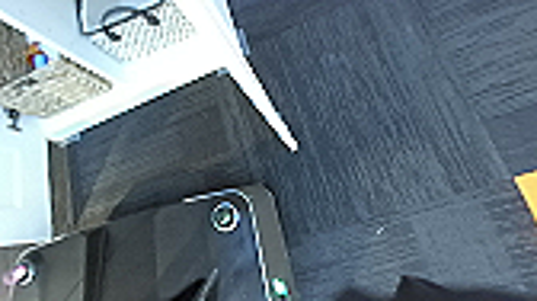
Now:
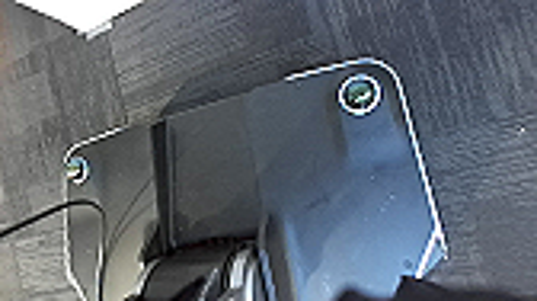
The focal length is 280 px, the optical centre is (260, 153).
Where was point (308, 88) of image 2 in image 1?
[196, 209]
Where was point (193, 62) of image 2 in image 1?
[141, 169]
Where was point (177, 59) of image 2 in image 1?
[129, 166]
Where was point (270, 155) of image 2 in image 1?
[167, 261]
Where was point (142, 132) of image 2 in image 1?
[79, 240]
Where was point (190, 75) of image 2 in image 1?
[138, 180]
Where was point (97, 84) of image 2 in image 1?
[62, 186]
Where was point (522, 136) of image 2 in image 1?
[381, 233]
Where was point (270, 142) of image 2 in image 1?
[168, 251]
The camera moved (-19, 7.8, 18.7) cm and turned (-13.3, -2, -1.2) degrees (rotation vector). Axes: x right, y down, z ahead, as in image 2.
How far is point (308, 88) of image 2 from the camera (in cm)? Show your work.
Match in image 1: (196, 209)
Lens distortion: small
Corrected for the turn = (196, 209) rotated by (13.3, 2, 1.2) degrees = (207, 142)
Shift in x = 207 − 308 = -101 px
Pixels from centre = 207 − 260 = -53 px
Depth = (focal length × move right − pixels from centre × move ahead) / shift = (280 × (-19) − (-53) × 18.7) / (-101) = (-5320 − (-991.1)) / (-101) = -4328.9 / (-101) = 42.9 cm
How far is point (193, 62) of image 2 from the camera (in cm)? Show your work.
Match in image 1: (141, 169)
Lens distortion: small
Corrected for the turn = (141, 169) rotated by (13.3, 2, 1.2) degrees = (151, 101)
Shift in x = 151 − 193 = -42 px
Pixels from centre = 151 − 260 = -109 px
Depth = (focal length × move right − pixels from centre × move ahead) / shift = (280 × (-19) − (-109) × 18.7) / (-42) = (-5320 − (-2038.3)) / (-42) = -3281.7 / (-42) = 78.1 cm
